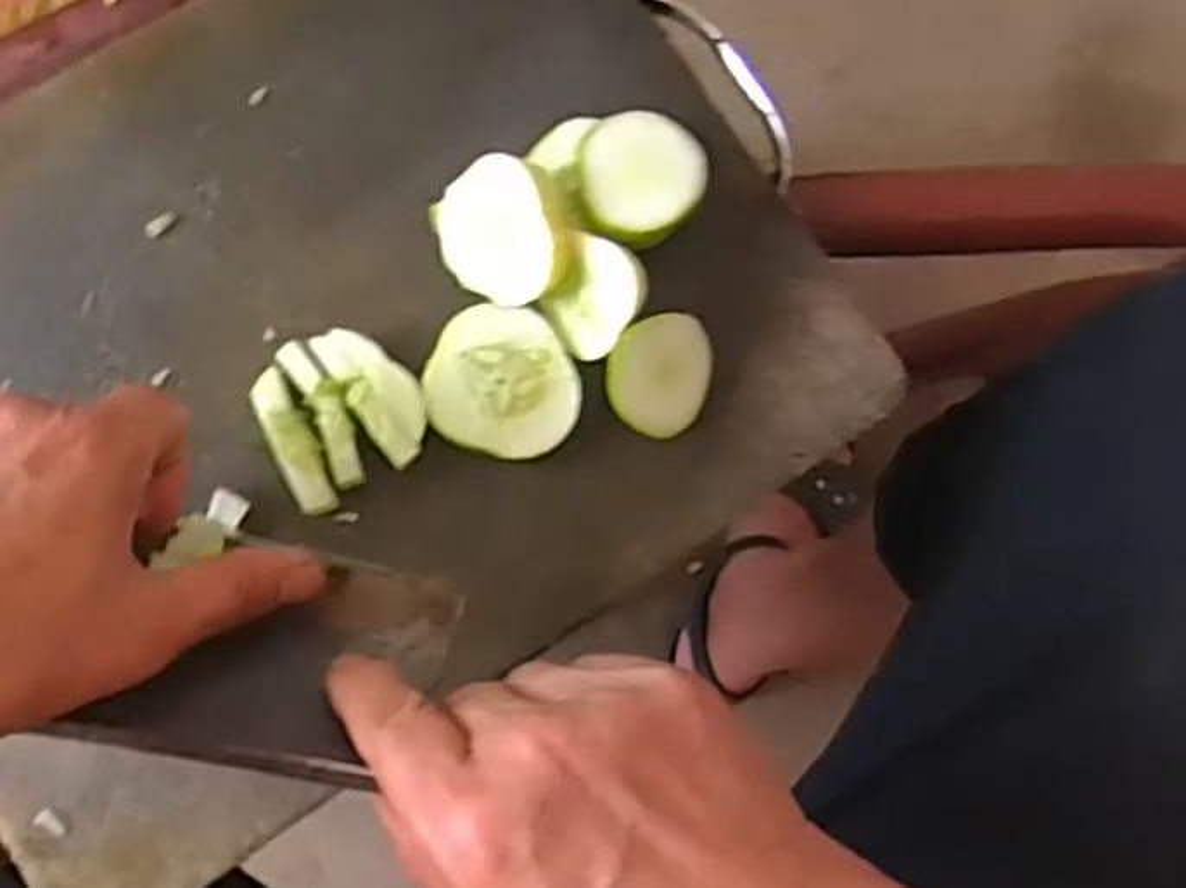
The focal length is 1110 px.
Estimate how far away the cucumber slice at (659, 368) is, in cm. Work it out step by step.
Opposite edges: (661, 313), (661, 439)
Physical size ≈ 4.6 cm
Size in pixels = 439 - 313 = 126 px
Depth = focal length × physical size / size in pixels = 1110 × 4.6 / 126 = 40.5 cm
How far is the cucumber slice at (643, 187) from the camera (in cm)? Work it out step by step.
Opposite edges: (641, 109), (641, 248)
Physical size ≈ 4.9 cm
Size in pixels = 248 - 109 = 139 px
Depth = focal length × physical size / size in pixels = 1110 × 4.9 / 139 = 39.1 cm
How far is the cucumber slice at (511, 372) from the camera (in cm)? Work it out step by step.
Opposite edges: (421, 381), (581, 381)
Physical size ≈ 5.7 cm
Size in pixels = 581 - 421 = 160 px
Depth = focal length × physical size / size in pixels = 1110 × 5.7 / 160 = 39.5 cm
